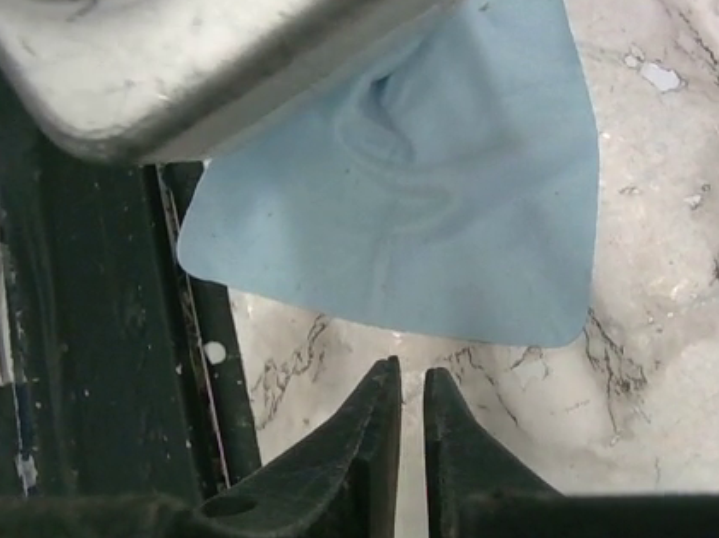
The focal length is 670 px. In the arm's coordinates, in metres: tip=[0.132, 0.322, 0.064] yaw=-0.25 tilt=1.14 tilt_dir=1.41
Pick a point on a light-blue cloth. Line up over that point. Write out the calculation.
Light-blue cloth: at (422, 202)
Where the gripper would land: (456, 406)
Offset right in the picture ≈ -0.008 m
Offset up in the picture ≈ 0.065 m
Picture right, in the arm's axes = (cos(yaw), sin(yaw)) = (cos(-0.25), sin(-0.25)) = (0.969, -0.247)
Picture up, in the arm's axes = (-sin(yaw), cos(yaw)) = (0.247, 0.969)
Move = offset right · picture right + offset up · picture up = -0.008 · (0.969, -0.247) + 0.065 · (0.247, 0.969) = (0.008, 0.065) m
Target = tip + move = (0.132, 0.322) + (0.008, 0.065) = (0.140, 0.387) m
Length of the move = √(0.008² + 0.065²) = 0.065 m
Lined up to begin with (within 0.02 m)? 0.065 ≥ 0.02, so no
